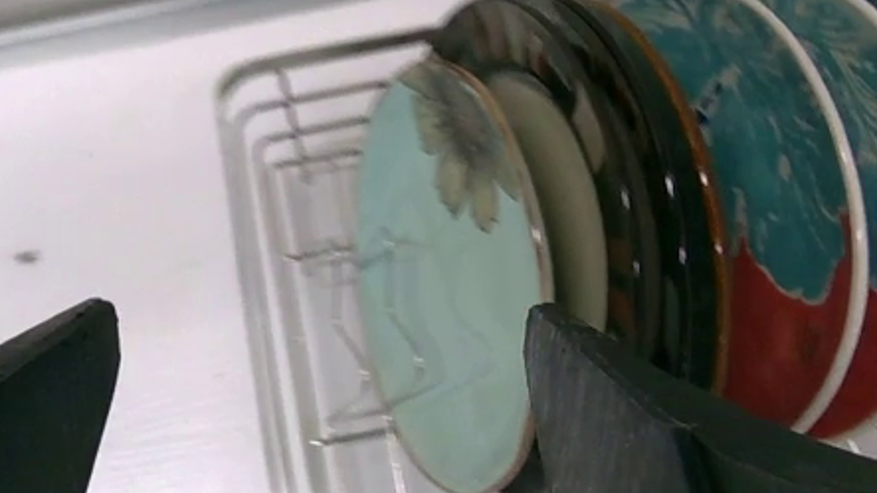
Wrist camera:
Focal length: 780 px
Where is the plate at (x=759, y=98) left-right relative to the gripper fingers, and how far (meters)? right 0.169 meters
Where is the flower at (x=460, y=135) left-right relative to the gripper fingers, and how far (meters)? right 0.054 meters
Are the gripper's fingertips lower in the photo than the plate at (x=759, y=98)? yes
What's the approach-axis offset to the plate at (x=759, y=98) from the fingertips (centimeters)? 15.6 centimeters
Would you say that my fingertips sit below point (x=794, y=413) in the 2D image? no
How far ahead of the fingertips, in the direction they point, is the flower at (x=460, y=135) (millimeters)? 169 millimeters
